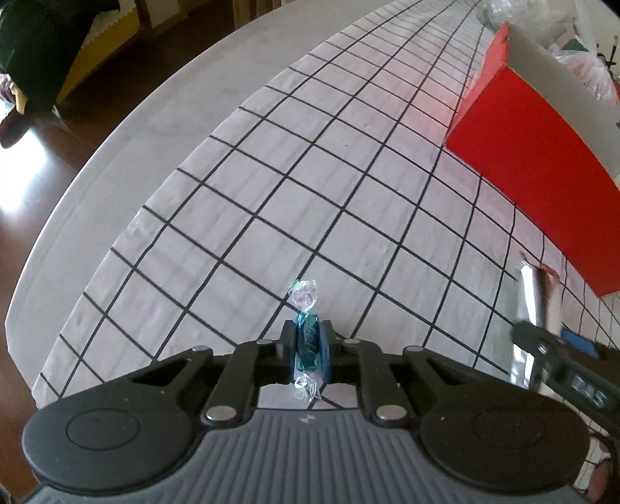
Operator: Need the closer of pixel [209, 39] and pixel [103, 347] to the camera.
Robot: Pixel [103, 347]
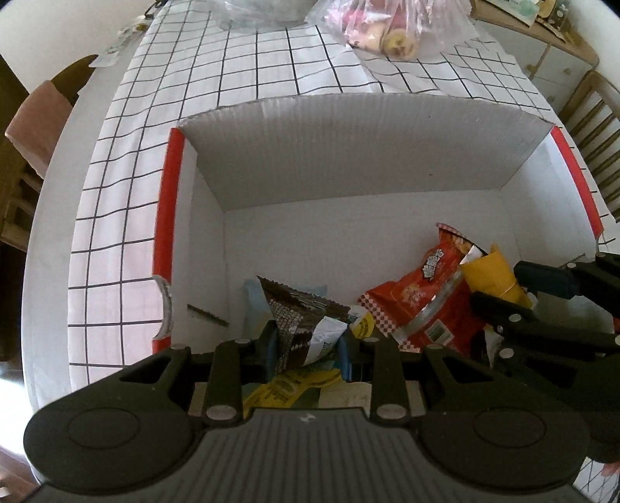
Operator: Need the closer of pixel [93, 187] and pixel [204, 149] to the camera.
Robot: Pixel [204, 149]
